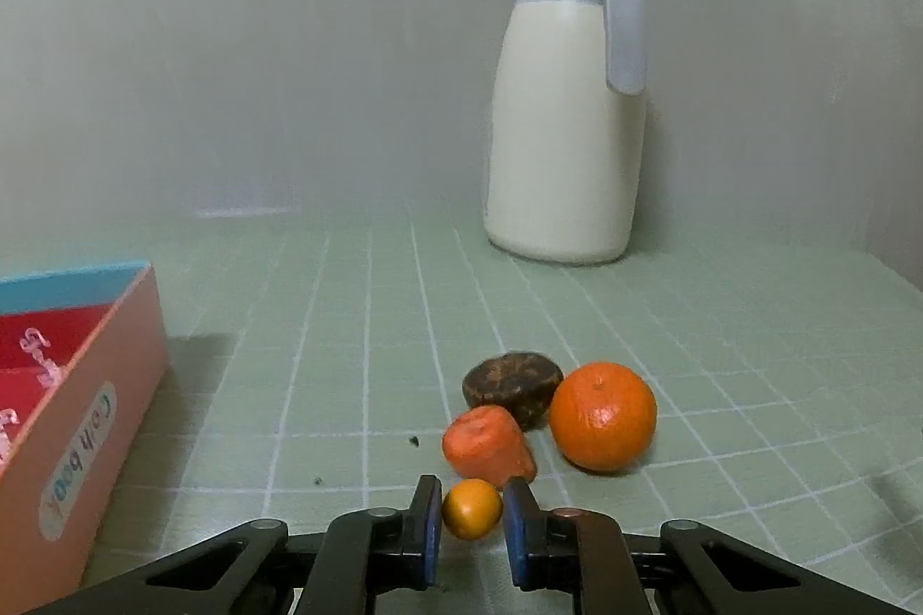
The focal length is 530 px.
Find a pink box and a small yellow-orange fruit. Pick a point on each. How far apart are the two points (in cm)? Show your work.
Pink box: pixel (59, 440), depth: about 13.2 cm
Small yellow-orange fruit: pixel (472, 509), depth: about 13.6 cm
Offset in the image plane: about 13.4 cm
Depth offset = 13.6 - 13.2 = 0.4 cm
Distance = sqrt(offset in the image plane^2 + depth offset^2) = sqrt(13.4^2 + 0.4^2) = 13.4 cm
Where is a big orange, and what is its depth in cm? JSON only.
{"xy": [603, 416], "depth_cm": 18.9}
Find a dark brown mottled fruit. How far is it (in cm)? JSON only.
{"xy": [513, 387], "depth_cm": 21.6}
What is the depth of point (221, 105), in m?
0.432
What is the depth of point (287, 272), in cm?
38.1
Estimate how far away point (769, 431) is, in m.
0.237
